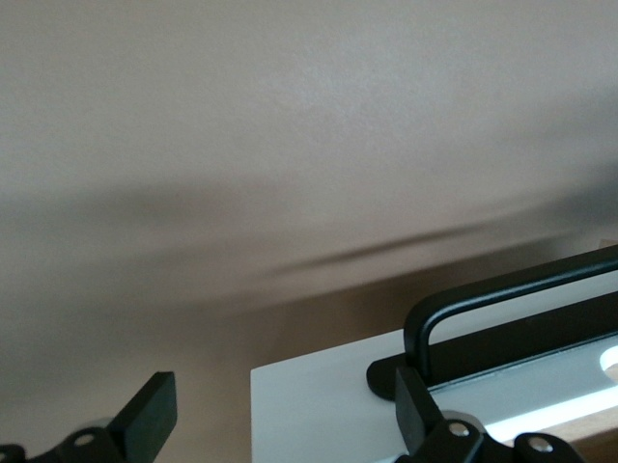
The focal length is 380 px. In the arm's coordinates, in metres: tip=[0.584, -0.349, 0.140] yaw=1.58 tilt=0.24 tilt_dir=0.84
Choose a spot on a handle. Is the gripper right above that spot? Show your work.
Handle: at (466, 298)
Where the gripper would land: (266, 270)
Offset right in the image: about 0.074 m
Offset up in the image: about 0.034 m (measured in the arm's xy plane; from this camera angle, the point appears below the landing spot)
Image right, in the arm's axes = (cos(yaw), sin(yaw)) = (cos(1.58), sin(1.58)) = (-0.009, 1.000)
Image up, in the arm's axes = (-sin(yaw), cos(yaw)) = (-1.000, -0.009)
Move = offset right * image right + offset up * image up = 0.074 * (-0.009, 1.000) + 0.034 * (-1.000, -0.009) = (-0.035, 0.074) m
Goal = tip + move = (0.584, -0.349) + (-0.035, 0.074) = (0.549, -0.275) m
Length of the move = sqrt((-0.035)^2 + 0.074^2) = 0.082 m
Lined up (within 0.02 m)? 0.082 >= 0.02, so no
